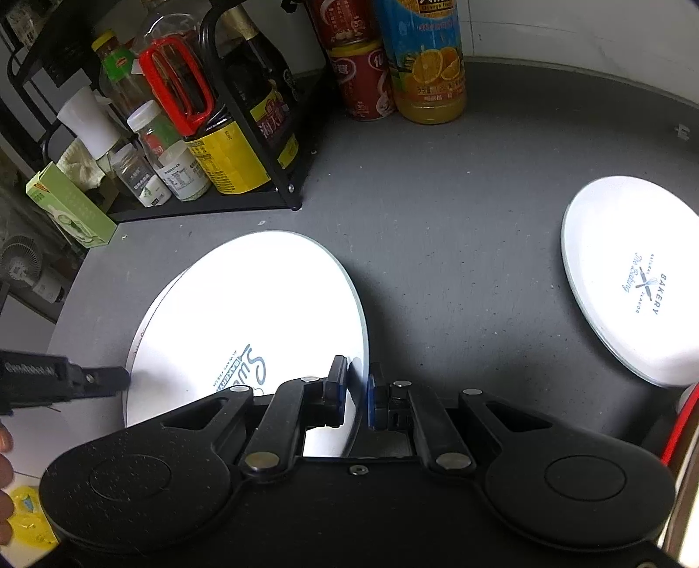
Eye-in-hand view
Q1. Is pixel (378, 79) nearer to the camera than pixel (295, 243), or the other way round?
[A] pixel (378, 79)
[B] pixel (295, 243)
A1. B

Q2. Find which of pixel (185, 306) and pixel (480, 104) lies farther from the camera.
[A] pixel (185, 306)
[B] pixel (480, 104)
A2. B

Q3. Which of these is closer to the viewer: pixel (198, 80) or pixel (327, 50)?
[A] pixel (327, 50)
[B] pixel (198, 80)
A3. B

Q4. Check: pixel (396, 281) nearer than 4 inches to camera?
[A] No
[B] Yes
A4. A

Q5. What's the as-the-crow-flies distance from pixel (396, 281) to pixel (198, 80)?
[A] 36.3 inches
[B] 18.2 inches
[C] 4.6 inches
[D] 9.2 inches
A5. D

